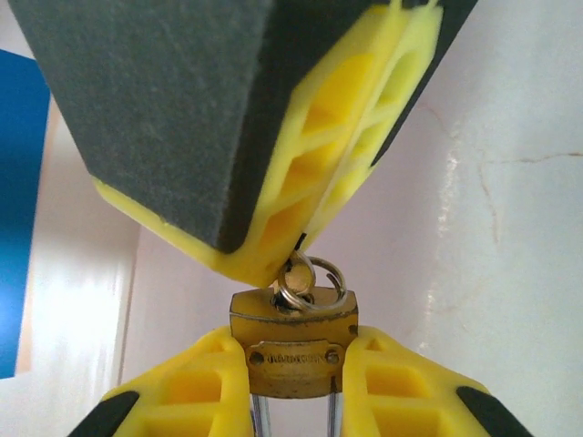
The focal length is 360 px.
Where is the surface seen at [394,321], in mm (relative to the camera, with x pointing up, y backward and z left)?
(-55, -190, -55)

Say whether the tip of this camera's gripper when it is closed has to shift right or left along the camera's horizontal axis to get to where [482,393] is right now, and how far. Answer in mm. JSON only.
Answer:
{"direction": "right", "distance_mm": 32}

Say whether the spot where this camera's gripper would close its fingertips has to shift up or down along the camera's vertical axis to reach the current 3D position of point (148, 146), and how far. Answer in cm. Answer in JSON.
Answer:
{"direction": "up", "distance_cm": 4.4}

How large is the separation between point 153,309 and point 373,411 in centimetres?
45.2

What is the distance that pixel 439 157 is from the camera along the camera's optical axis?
17.9 cm

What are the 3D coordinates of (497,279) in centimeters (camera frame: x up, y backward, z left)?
(-2.6, -15.3, -8.9)

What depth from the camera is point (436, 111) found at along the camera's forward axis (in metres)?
0.182

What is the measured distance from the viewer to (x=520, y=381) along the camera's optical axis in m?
0.143

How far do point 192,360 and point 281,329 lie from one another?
2.0cm

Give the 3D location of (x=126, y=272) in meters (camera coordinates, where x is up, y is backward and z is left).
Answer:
(-0.083, -0.542, 0.252)

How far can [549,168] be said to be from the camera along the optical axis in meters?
0.142

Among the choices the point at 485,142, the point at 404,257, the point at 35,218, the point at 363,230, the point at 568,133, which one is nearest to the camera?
the point at 568,133

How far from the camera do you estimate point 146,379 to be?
6.8cm

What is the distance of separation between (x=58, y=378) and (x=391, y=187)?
21.60 inches

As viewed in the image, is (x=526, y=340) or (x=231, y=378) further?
(x=526, y=340)

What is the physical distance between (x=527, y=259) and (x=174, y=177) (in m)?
0.150

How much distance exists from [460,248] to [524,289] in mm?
31

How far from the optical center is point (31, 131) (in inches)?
17.94

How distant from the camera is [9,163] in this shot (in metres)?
0.446

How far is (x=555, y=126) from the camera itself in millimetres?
142

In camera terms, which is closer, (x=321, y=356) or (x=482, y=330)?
(x=321, y=356)

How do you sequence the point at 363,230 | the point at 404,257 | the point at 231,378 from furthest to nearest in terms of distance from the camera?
the point at 363,230 → the point at 404,257 → the point at 231,378

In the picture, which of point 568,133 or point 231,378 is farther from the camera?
point 568,133

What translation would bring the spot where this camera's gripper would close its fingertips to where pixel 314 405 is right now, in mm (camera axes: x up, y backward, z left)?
(-86, -135, -13)

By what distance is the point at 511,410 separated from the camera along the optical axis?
14.5 cm

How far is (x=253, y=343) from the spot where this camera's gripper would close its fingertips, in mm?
17

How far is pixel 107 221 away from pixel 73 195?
0.058 metres
